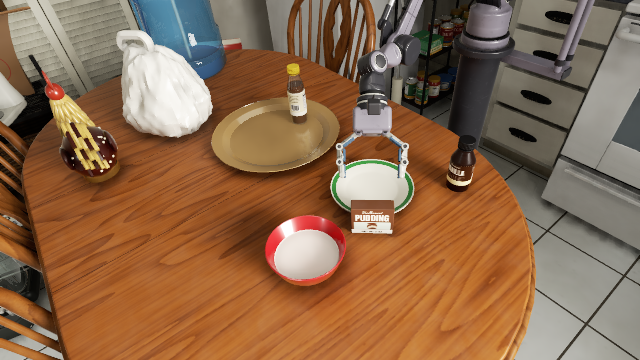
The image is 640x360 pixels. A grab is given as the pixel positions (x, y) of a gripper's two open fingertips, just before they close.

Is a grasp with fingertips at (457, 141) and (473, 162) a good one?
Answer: Yes

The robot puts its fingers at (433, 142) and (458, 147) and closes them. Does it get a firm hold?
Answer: No

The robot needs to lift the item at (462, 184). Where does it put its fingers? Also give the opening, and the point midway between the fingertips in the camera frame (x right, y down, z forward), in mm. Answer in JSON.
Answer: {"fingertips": [[451, 150], [478, 155]], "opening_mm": 54, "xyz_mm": [305, -57, 786]}

